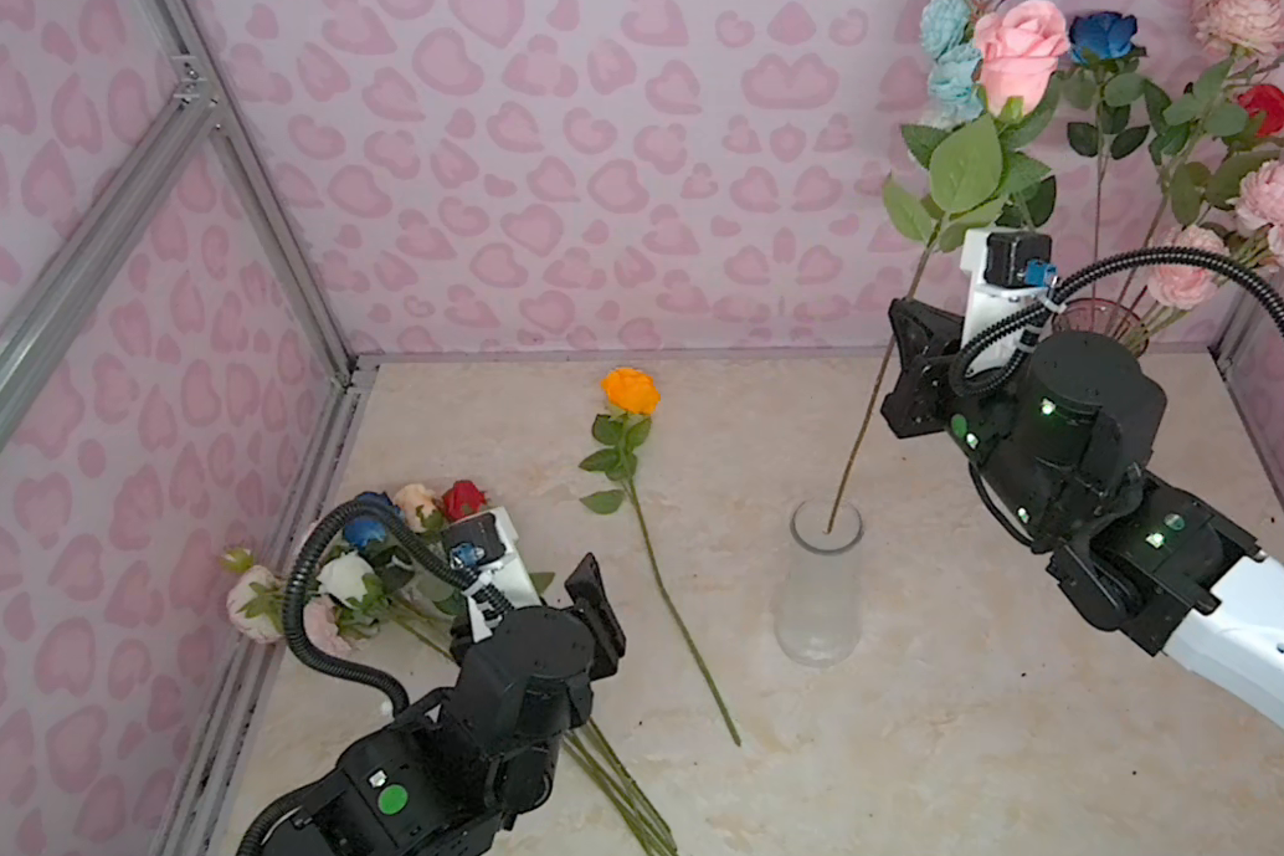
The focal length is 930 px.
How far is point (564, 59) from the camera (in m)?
0.962
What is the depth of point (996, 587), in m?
1.019
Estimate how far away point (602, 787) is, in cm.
86.7
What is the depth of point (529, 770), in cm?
53.5
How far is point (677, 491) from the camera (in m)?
1.094
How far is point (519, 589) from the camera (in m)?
0.621
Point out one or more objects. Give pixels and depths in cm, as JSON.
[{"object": "red rose stem", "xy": [1268, 109], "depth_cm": 90.7}, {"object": "pink rose spray stem", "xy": [1239, 6], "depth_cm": 83.2}]
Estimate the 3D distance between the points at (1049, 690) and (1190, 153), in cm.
54.7
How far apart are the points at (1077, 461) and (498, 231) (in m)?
0.818
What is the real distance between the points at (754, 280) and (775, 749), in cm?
57.7
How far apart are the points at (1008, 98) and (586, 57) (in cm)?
56.0
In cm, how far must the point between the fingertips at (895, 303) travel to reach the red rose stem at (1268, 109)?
51.3
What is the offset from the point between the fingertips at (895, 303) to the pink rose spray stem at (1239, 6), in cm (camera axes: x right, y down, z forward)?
33.4, -28.7, 15.4
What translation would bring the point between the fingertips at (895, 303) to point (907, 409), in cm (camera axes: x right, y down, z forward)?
-0.6, 7.9, -7.7
